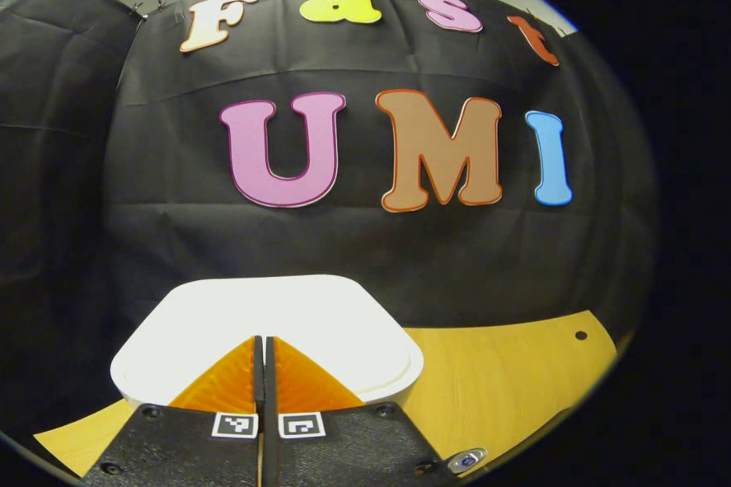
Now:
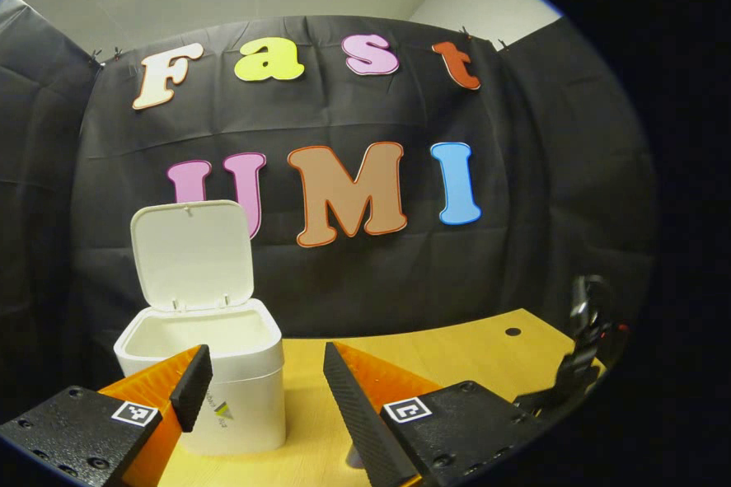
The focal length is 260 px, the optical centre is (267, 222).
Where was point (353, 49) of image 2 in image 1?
[431, 4]
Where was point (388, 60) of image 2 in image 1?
[470, 20]
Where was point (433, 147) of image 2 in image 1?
[528, 115]
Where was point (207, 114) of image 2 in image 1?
[270, 51]
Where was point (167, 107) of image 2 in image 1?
[221, 47]
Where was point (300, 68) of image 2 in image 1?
[377, 14]
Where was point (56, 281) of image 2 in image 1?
[80, 243]
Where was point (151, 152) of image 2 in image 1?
[201, 94]
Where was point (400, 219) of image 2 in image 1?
[496, 190]
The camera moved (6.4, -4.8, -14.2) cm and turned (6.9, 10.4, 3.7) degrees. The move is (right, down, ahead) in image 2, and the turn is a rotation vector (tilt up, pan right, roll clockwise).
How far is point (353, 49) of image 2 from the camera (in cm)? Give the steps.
In image 1: (431, 4)
Lens distortion: too large to triangulate
Estimated depth ≈ 64.2 cm
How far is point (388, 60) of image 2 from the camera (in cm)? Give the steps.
In image 1: (470, 20)
Lens distortion: too large to triangulate
Estimated depth ≈ 61.5 cm
